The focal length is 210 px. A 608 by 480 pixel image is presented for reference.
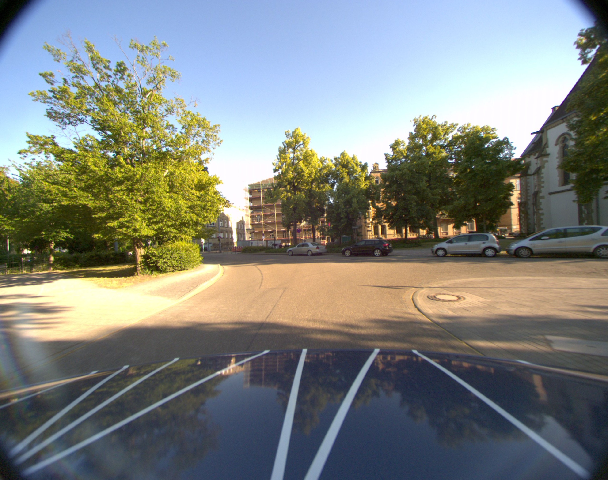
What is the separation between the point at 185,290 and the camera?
7.89m

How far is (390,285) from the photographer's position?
7.50 m

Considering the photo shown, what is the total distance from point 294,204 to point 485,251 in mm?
19025

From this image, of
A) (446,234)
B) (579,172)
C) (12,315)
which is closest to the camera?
(12,315)

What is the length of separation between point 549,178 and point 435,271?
2605 cm

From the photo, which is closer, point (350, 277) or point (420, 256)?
point (350, 277)

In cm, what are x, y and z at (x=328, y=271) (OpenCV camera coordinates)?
(119, 151, 1086)

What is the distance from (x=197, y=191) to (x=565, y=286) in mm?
21331

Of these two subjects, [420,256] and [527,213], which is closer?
[420,256]

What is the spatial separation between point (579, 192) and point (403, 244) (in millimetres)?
12694

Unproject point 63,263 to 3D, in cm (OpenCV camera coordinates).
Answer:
(-2159, 184, 1908)

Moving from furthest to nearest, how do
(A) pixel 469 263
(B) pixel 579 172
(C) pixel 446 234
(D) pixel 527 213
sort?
(C) pixel 446 234, (D) pixel 527 213, (B) pixel 579 172, (A) pixel 469 263

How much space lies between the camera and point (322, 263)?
14.3 meters

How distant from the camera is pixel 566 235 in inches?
419

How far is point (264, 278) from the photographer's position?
33.2ft

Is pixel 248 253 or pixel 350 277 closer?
pixel 350 277

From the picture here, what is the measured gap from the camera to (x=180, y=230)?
42.5 feet

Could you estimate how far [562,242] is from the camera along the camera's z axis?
10.6 m

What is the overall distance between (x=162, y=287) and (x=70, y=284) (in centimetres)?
619

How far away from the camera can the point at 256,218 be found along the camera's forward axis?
167ft

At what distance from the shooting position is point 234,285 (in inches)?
341

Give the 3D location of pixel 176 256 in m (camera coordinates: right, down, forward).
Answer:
(-6.88, 0.77, 11.38)

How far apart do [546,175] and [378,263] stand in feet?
84.0
